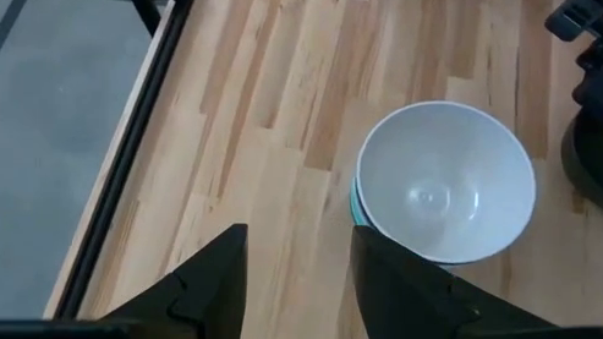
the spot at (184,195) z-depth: 0.528m
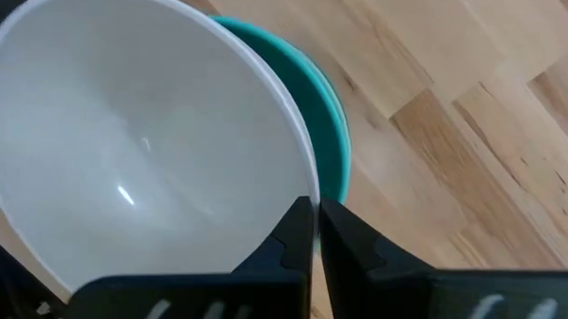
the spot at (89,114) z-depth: 0.149m
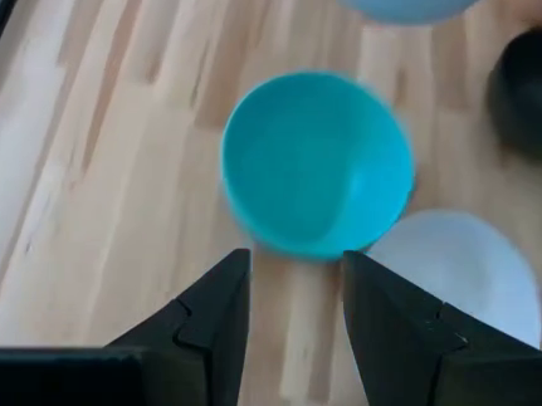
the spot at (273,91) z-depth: 0.332m
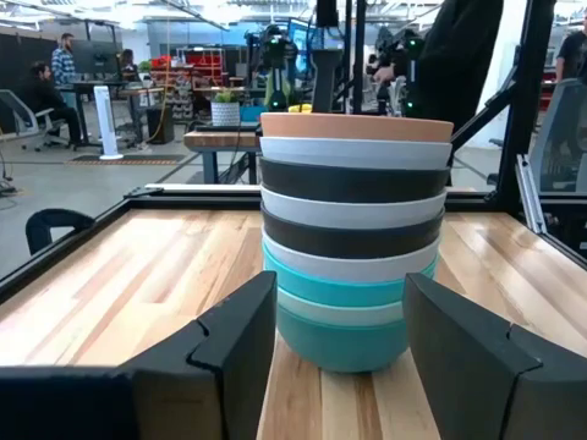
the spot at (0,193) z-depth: 4.029m
